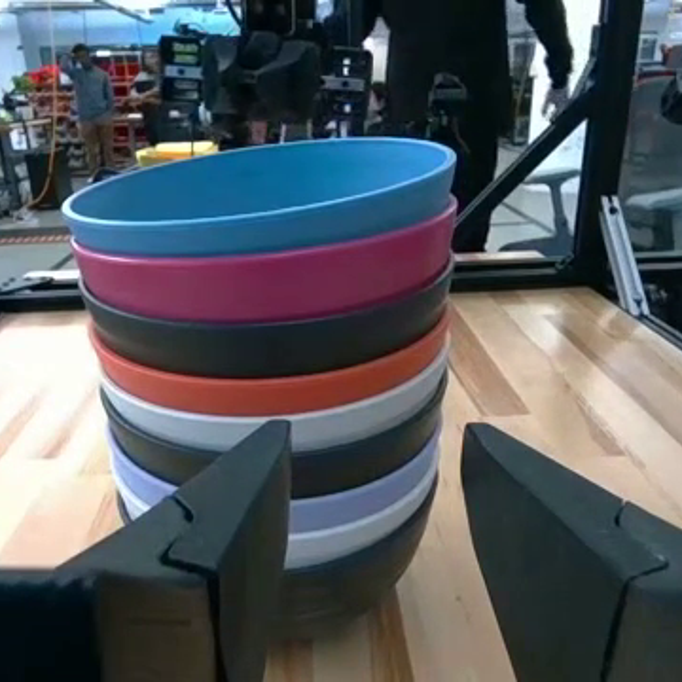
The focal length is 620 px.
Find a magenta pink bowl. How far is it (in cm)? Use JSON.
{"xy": [321, 281], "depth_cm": 18.5}
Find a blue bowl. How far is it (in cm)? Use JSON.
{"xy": [287, 188], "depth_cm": 30.8}
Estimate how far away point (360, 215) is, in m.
0.184
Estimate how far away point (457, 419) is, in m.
0.478
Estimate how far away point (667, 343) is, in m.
0.601
